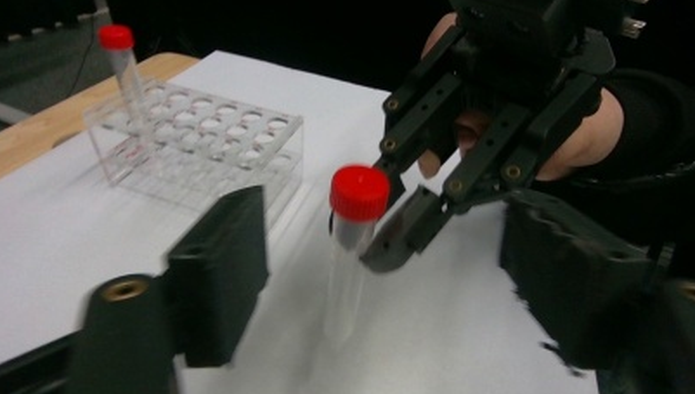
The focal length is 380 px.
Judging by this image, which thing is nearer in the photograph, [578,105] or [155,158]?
[578,105]

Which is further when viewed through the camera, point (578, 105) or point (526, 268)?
point (578, 105)

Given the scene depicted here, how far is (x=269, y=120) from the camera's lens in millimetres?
316

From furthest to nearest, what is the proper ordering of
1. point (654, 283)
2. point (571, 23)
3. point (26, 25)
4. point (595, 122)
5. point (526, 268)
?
point (26, 25), point (595, 122), point (571, 23), point (526, 268), point (654, 283)

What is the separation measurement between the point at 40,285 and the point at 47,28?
2.37m

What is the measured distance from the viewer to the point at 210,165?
28.5cm

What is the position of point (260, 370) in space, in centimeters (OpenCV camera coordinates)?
(-5.4, 10.8, 23.3)

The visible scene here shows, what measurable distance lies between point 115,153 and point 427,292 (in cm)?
28.8

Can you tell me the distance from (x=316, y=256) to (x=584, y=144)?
0.657 ft

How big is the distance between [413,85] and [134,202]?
0.872ft

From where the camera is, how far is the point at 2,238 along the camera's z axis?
0.936ft

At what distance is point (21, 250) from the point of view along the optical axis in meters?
0.28

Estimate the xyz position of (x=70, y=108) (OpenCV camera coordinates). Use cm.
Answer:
(-33.8, -10.8, 45.8)

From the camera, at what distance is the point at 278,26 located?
1.10 metres

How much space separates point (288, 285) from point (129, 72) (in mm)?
209

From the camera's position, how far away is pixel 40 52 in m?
1.82

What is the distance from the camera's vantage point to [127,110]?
305 mm

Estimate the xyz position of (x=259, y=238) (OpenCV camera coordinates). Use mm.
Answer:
(-22, 10, 93)

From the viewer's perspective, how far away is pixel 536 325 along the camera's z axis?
0.903 ft

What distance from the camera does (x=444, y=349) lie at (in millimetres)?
254

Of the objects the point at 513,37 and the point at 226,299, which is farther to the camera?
the point at 513,37

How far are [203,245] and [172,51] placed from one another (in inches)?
62.17

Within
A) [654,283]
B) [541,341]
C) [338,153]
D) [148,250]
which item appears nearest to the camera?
[654,283]
